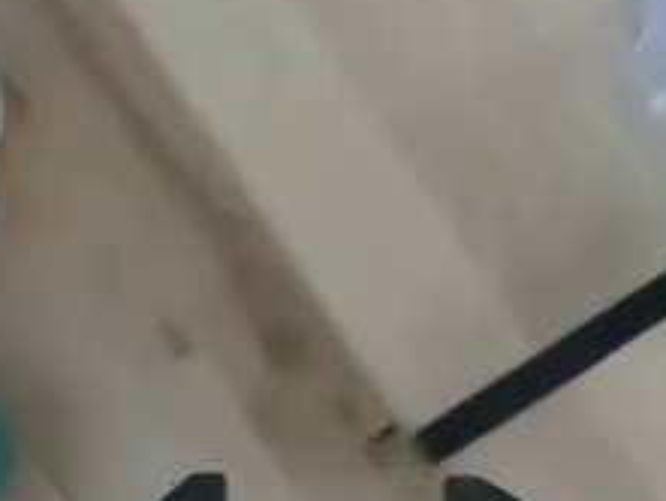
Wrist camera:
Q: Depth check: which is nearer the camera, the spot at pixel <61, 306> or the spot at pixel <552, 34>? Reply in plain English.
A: Measured from the camera, the closer of the spot at pixel <61, 306> and the spot at pixel <552, 34> is the spot at pixel <552, 34>.
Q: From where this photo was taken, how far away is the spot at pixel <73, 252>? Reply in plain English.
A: From where the picture was taken, the spot at pixel <73, 252> is about 0.455 metres away.
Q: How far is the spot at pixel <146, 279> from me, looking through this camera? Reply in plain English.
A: The distance from the camera to the spot at pixel <146, 279> comes out to 0.452 metres.
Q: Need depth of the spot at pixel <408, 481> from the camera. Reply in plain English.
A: Measured from the camera, the spot at pixel <408, 481> is 0.429 metres away.
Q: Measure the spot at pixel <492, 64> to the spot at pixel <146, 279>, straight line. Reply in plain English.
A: As the crow flies, the spot at pixel <492, 64> to the spot at pixel <146, 279> is 0.202 metres.
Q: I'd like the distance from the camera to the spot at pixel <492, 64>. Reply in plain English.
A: The distance between the lens and the spot at pixel <492, 64> is 0.324 metres.
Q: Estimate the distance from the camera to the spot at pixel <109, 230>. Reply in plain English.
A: The depth of the spot at pixel <109, 230> is 0.458 metres.
